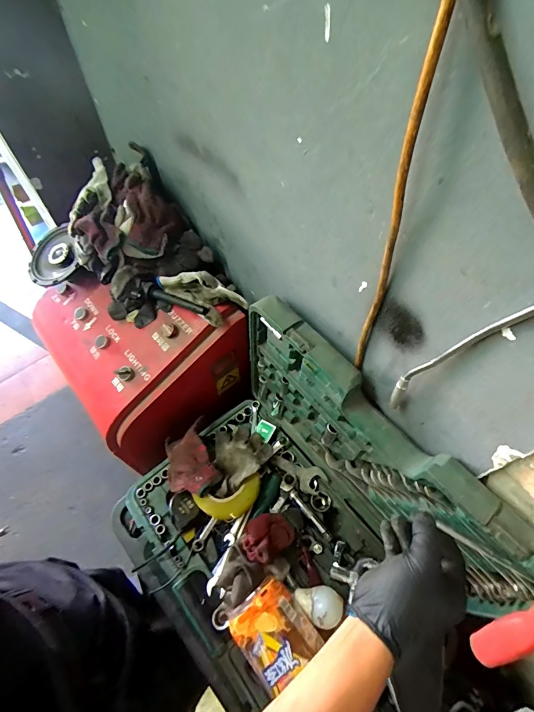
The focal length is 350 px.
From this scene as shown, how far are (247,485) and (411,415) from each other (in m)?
0.352

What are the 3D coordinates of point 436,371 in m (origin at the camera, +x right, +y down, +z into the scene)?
(0.184, 0.017, 0.385)

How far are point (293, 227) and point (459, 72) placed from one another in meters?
0.262

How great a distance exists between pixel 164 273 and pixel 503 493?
0.686m

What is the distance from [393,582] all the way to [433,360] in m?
0.238

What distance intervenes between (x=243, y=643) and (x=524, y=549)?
0.439 m

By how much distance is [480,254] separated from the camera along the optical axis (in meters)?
0.278

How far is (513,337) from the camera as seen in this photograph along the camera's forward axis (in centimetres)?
29.0

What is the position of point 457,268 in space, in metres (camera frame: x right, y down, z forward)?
(0.162, -0.074, 0.300)

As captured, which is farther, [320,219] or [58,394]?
[58,394]

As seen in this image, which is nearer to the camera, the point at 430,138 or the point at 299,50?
the point at 430,138

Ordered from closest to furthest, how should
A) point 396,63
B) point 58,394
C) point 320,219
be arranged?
point 396,63 < point 320,219 < point 58,394

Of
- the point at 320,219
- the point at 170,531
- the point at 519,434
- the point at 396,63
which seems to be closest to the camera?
the point at 396,63

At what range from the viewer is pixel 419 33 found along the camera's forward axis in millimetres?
224

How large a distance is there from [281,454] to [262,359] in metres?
0.231

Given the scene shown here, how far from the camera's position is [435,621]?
571mm

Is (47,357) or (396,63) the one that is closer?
(396,63)

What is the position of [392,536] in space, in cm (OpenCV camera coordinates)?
(15.7, 22.6, 44.0)

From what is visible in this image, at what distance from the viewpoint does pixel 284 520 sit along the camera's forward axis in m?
0.665

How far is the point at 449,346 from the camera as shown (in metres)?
0.343

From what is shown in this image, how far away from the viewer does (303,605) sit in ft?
1.974

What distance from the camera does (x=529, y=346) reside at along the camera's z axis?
284 mm

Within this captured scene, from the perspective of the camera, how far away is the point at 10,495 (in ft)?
5.525
